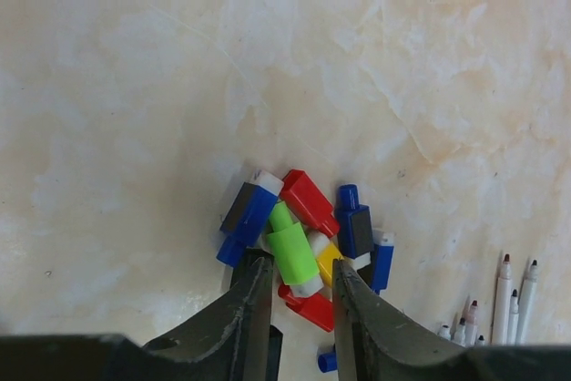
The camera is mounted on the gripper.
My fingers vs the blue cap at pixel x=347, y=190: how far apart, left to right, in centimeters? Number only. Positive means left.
-2.1
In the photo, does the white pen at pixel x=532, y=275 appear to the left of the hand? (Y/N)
N
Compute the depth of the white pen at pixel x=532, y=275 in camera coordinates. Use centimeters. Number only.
29.5
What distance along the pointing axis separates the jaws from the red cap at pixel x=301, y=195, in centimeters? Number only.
3.2
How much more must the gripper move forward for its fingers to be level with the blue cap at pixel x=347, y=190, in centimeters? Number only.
4.6
